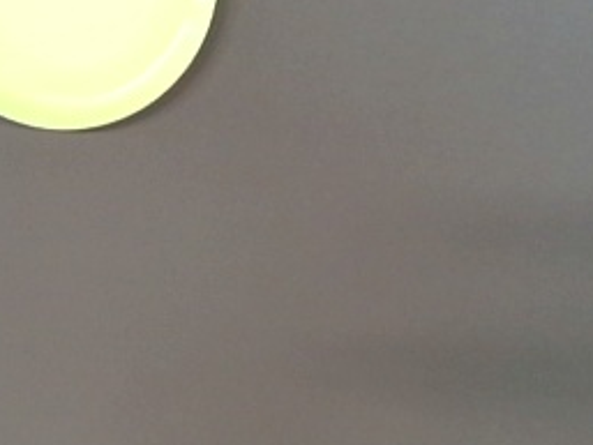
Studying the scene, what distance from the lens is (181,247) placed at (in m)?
0.580

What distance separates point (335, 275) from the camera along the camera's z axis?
595 mm

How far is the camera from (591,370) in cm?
63.0

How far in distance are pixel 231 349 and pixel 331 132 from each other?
159 mm

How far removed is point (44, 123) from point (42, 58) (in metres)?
0.039

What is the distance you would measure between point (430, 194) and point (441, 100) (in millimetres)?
60

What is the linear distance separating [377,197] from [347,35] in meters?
0.103

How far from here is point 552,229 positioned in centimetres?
60.0

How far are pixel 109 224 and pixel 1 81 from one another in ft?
0.367

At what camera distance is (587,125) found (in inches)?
22.99

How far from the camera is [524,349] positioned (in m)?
0.621

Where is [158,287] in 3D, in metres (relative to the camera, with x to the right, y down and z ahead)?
(-0.092, 0.043, 0.585)

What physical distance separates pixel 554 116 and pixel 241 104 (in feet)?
0.639

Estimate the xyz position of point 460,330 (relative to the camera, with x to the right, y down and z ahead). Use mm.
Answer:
(108, 74, 613)

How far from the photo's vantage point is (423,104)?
571 mm

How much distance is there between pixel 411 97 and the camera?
569 millimetres

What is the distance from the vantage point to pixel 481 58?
56.7 centimetres

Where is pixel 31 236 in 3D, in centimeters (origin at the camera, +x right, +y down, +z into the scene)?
(-17.3, 0.9, 56.8)
